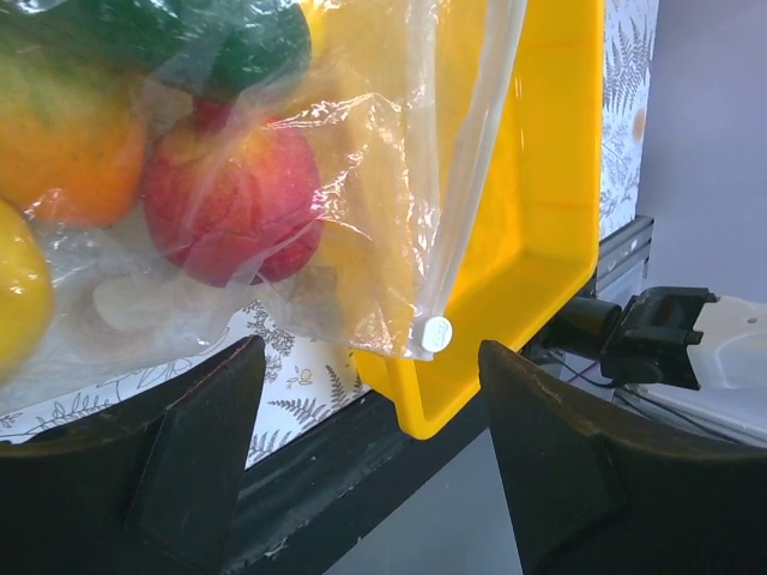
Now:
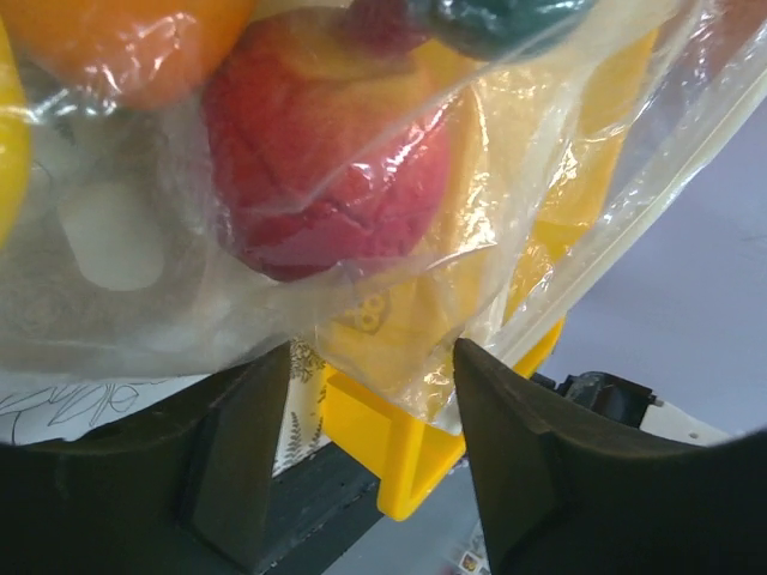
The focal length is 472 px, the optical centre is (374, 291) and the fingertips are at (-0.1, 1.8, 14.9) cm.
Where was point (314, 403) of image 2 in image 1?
[346, 356]
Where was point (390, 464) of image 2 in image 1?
[395, 397]
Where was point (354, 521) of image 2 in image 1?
[429, 449]
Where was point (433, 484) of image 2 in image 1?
[456, 408]
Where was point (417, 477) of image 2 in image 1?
[428, 404]
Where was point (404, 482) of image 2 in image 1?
[412, 409]
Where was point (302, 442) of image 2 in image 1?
[345, 389]
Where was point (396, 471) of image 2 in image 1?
[401, 402]
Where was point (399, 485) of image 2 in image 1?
[408, 412]
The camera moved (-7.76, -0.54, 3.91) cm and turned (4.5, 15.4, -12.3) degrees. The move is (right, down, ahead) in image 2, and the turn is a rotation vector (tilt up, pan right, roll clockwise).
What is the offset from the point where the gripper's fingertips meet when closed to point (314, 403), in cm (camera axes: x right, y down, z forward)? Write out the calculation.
Same point in image 1: (346, 356)
Lens distortion: small
Corrected for the turn = (346, 356) rotated by (-4.5, -15.4, 12.3) degrees = (194, 377)
Parallax in x = 194 - 314 = -120 px
Pixels from centre = 194 - 374 = -180 px
Depth = (focal length * move right - pixels from centre * move ahead) / parallax = (472 * (-7.76) - (-180) * 3.91) / (-120) = (-3662.72 - (-703.8)) / (-120) = -2958.92 / (-120) = 24.7 cm
Right of the camera = (x - centre x) * depth / focal length = (314 - 374) * 24.7 / 472 = -3.1 cm
Down from the camera = (y - centre y) * depth / focal length = (403 - 291) * 24.7 / 472 = 5.9 cm
From the fingertips = (right, down, depth) - fingertips = (-3.1, 5.9, 24.7) - (-0.1, 1.8, 14.9) = (-3.0, 4.1, 9.8) cm
Between the fingers? no
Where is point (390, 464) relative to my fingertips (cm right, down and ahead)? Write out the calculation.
Same point in image 1: (395, 397)
Lens distortion: small
Corrected for the turn = (395, 397) rotated by (-4.5, -15.4, 12.3) degrees = (237, 429)
Parallax in x = 237 - 390 = -153 px
Pixels from centre = 237 - 374 = -137 px
Depth = (focal length * move right - pixels from centre * move ahead) / parallax = (472 * (-7.76) - (-137) * 3.91) / (-153) = (-3662.72 - (-535.67)) / (-153) = -3127.05 / (-153) = 20.4 cm
Right of the camera = (x - centre x) * depth / focal length = (390 - 374) * 20.4 / 472 = 0.7 cm
Down from the camera = (y - centre y) * depth / focal length = (464 - 291) * 20.4 / 472 = 7.5 cm
From the fingertips = (right, down, depth) - fingertips = (0.7, 7.5, 20.4) - (-0.1, 1.8, 14.9) = (0.8, 5.7, 5.5) cm
Between the fingers? no
